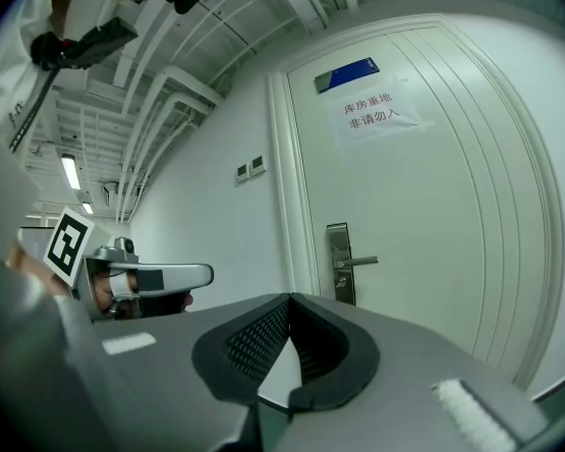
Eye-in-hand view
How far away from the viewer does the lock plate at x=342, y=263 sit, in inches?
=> The depth is 17.9 inches.
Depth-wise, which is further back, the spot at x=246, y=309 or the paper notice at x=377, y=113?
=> The paper notice at x=377, y=113 lies farther out.
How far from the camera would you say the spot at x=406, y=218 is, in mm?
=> Somewhere near 384 millimetres.
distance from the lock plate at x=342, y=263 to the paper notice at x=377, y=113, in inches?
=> Somewhere around 21.2 inches.
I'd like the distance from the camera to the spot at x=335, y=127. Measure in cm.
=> 50.4 centimetres or so.
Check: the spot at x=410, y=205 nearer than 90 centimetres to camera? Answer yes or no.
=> yes
